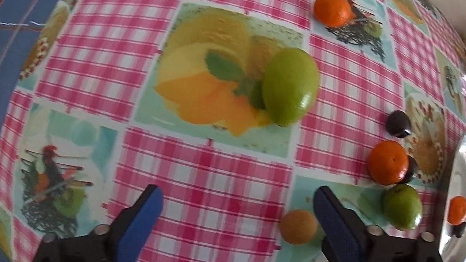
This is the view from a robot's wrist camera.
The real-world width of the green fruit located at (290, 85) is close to 3.7 centimetres.
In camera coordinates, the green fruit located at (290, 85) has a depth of 12.4 centimetres.
